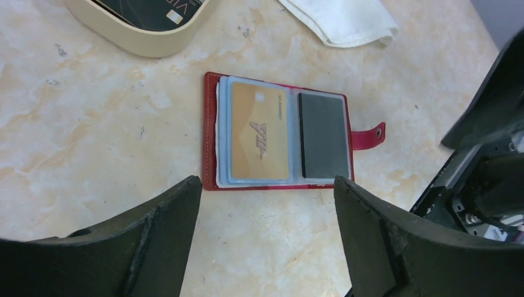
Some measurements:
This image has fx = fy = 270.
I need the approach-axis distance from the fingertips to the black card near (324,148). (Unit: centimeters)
9.0 centimeters.
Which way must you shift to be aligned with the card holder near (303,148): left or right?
Right.
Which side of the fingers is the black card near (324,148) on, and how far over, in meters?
0.058 meters right.
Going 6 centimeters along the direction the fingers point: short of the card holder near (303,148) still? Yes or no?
Yes.
